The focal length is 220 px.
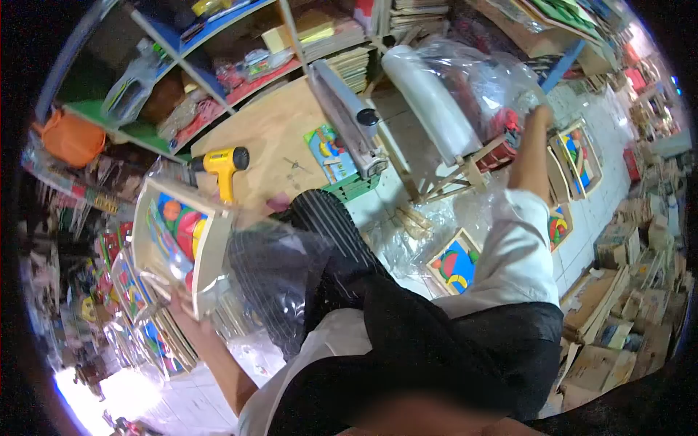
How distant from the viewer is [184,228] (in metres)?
0.304

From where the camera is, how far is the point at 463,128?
1.979 ft

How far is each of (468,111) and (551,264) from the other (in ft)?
2.061

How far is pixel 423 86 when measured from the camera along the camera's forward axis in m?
0.634

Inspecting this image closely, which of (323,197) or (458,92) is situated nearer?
(323,197)

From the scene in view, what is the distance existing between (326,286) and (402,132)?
799 mm

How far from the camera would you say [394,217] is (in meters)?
0.910

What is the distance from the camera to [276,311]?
0.477 m

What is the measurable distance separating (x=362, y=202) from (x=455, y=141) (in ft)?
1.491

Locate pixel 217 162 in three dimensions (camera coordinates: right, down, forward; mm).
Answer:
(-427, -173, 557)

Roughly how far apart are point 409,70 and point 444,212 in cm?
58.1

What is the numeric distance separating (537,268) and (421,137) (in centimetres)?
89.1

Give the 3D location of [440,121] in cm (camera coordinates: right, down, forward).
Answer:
(25.9, -31.5, 63.2)

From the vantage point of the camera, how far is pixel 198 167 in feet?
1.912

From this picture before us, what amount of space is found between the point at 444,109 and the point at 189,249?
0.770m

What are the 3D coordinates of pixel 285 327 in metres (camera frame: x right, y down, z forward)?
(-0.174, 0.255, 0.465)

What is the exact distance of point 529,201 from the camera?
283 millimetres

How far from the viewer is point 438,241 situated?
2.767 feet

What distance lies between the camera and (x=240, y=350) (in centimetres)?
84.8
